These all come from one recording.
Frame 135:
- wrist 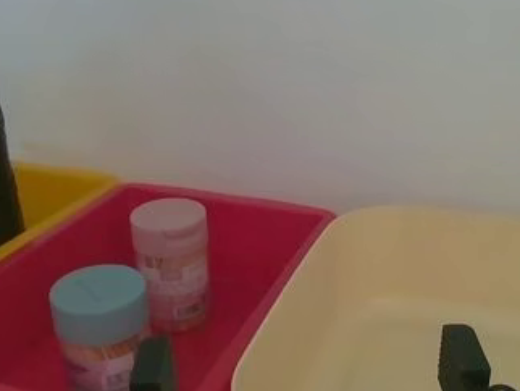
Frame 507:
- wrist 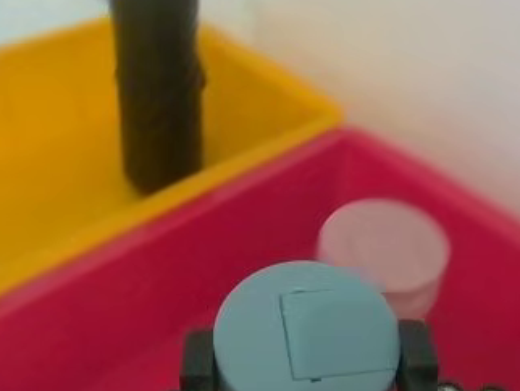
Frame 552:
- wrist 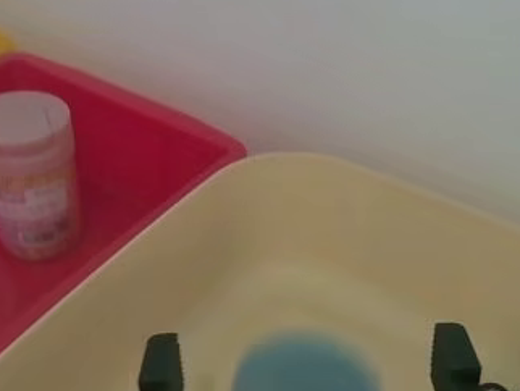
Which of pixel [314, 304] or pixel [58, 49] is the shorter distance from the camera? pixel [314, 304]
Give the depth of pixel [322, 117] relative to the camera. 371 mm
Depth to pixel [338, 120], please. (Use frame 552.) 366 mm
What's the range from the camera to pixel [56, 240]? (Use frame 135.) 421 mm
